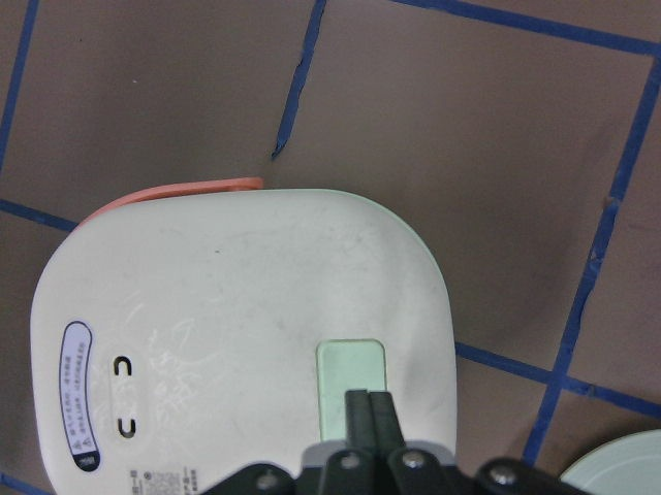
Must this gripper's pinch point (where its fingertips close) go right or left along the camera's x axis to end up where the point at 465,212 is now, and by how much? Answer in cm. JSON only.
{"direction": "right", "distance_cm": 8.4}

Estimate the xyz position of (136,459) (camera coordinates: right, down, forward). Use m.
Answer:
(-0.082, 0.089, 0.196)

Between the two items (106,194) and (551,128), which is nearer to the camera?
(551,128)

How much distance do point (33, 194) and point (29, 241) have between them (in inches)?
1.64

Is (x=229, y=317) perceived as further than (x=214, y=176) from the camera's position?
No

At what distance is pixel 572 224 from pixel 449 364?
0.679 ft

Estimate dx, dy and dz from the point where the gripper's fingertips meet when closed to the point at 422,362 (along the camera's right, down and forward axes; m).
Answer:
(0.022, -0.015, 0.023)

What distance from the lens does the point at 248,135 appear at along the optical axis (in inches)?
14.93

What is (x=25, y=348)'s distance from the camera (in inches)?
16.50

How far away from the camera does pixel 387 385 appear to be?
18.1 centimetres

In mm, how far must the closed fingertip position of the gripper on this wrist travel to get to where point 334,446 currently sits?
18

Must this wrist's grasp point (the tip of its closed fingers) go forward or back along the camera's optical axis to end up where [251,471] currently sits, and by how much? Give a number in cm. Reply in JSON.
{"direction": "back", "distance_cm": 5.2}

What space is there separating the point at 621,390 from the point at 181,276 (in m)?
0.32

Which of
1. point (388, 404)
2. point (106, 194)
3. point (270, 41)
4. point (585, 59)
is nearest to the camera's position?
point (388, 404)

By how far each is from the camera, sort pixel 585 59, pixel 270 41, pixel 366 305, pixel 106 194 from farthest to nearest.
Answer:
1. pixel 106 194
2. pixel 270 41
3. pixel 585 59
4. pixel 366 305

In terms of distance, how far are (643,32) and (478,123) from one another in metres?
0.13

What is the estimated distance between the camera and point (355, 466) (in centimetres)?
11.1

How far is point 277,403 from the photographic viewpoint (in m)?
0.18

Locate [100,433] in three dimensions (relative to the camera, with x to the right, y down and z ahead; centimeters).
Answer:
(-9.8, 7.9, 19.8)

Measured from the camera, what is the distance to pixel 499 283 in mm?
352

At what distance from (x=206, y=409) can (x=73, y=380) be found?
0.06 m

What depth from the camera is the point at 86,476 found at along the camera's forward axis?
201mm

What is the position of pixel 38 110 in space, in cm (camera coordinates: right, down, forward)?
(-25.6, -11.5, 40.8)

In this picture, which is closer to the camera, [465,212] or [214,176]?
[465,212]

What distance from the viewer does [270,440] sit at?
186mm

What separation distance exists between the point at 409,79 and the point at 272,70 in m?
0.11

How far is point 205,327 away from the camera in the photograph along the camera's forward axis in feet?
0.62
